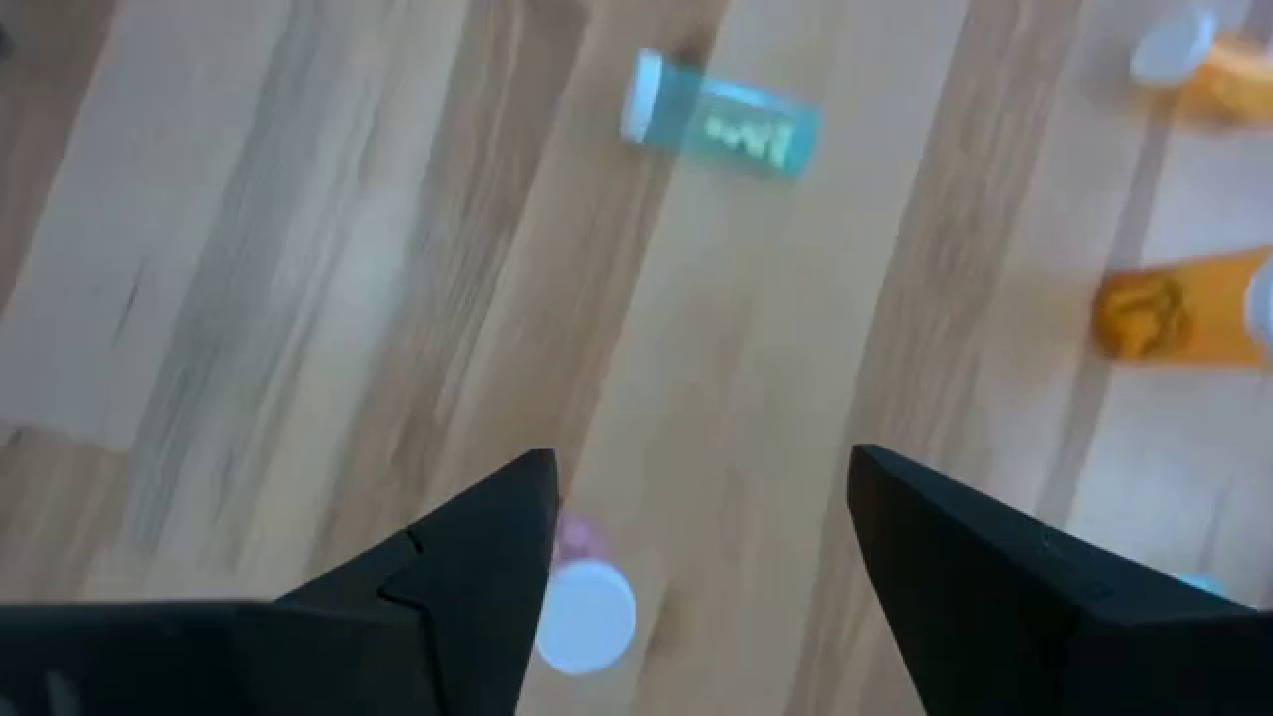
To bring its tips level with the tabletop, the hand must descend 4 inches.
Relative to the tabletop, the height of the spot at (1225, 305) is 2 inches.
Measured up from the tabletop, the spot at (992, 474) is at 0 inches.
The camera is 9 inches above the tabletop.
